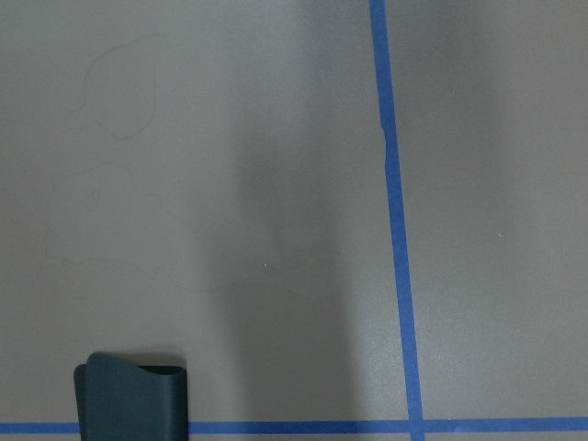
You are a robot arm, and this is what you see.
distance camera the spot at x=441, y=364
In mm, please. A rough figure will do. 301
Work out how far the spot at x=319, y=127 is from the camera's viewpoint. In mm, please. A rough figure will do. 302
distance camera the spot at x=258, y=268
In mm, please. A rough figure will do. 320
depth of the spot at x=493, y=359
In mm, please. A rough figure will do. 294
